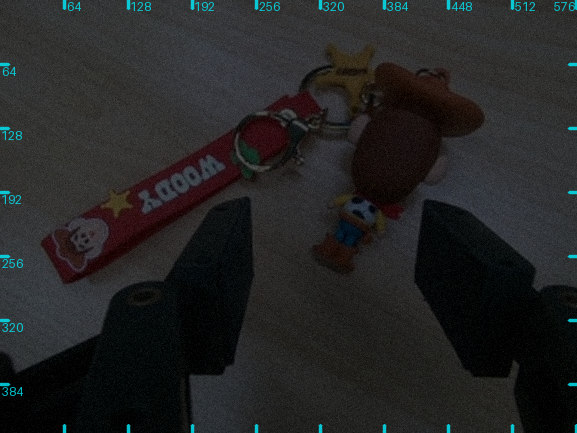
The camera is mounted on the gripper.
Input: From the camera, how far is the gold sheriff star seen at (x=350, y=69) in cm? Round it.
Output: The gold sheriff star seen at (x=350, y=69) sits about 15 centimeters away.
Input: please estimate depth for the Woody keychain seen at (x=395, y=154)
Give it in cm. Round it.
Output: The Woody keychain seen at (x=395, y=154) sits about 13 centimeters away.
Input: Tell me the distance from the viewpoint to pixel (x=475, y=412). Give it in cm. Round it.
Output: 13 centimeters or so.
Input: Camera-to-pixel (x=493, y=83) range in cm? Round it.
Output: Approximately 16 centimeters.
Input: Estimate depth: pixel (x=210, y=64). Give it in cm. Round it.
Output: That's 16 centimeters.
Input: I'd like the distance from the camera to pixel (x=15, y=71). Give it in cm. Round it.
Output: It's about 16 centimeters away.
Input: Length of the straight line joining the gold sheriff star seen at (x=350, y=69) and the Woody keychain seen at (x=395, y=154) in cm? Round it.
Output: About 5 centimeters.
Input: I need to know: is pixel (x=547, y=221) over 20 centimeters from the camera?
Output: Nope
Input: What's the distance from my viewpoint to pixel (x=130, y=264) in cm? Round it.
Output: It's 14 centimeters away.
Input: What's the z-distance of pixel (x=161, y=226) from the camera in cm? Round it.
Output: It's roughly 14 centimeters from the lens.
